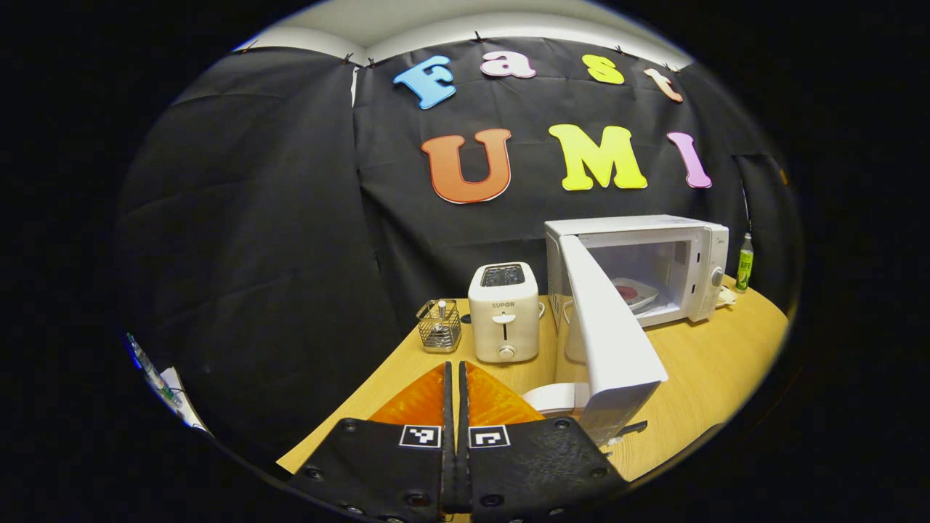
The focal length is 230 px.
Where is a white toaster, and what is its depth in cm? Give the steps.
Location: (502, 291)
Edge pixels: (471, 316), (539, 309)
Apparent size = sqrt((539 - 471)^2 + (316 - 309)^2) = 68 px
True size: about 11.2 cm
Depth = focal length * true size / apparent size = 230 * 11.2 / 68 = 37.9 cm
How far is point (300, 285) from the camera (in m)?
0.551
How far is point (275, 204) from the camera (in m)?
0.467
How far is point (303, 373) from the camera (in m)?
0.529
